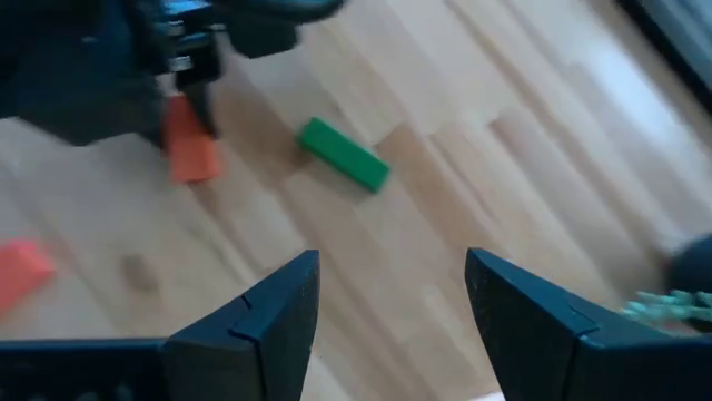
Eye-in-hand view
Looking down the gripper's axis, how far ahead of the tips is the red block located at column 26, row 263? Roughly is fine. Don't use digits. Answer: four inches
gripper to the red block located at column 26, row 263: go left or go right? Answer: left
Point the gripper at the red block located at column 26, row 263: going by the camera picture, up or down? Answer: down
